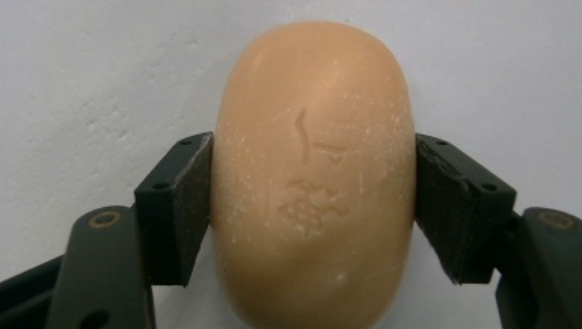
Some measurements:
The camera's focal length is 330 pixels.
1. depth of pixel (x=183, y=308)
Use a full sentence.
The depth of pixel (x=183, y=308) is 11.0 centimetres.
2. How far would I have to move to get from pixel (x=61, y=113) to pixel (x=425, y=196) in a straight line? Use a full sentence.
Measured in 3D, the distance from pixel (x=61, y=113) to pixel (x=425, y=196) is 12.5 centimetres.
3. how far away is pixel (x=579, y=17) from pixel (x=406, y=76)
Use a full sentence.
Pixel (x=579, y=17) lies at a distance from pixel (x=406, y=76) of about 7.1 centimetres.
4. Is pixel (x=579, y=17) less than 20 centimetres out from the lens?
Yes
